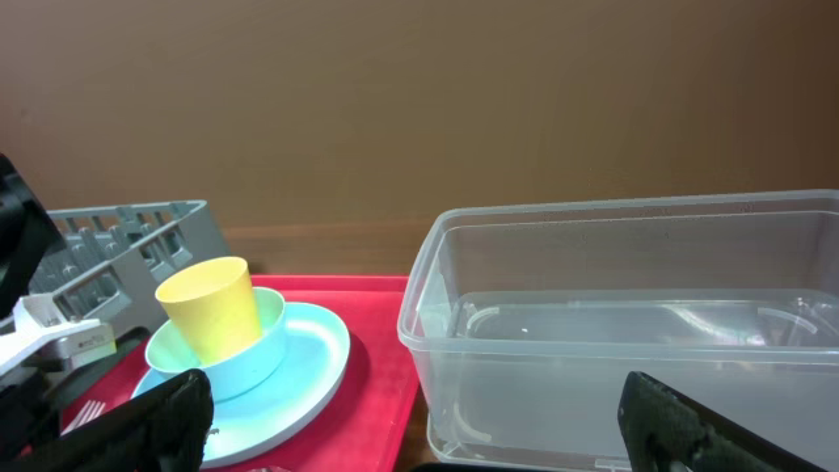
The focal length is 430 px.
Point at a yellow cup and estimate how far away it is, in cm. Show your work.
Pixel: (205, 295)
Edges: (178, 327), (252, 290)
Size in pixels = √((252 − 178)² + (327 − 290)²) = 83 px
Real size ≈ 6.4 cm
Distance from the camera = focal length × real size / size in pixels = 430 × 6.4 / 83 = 33.2 cm
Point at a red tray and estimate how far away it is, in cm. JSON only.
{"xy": [350, 438], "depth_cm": 30.2}
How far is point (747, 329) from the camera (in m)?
0.33
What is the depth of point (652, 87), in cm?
49.7
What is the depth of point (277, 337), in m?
0.36
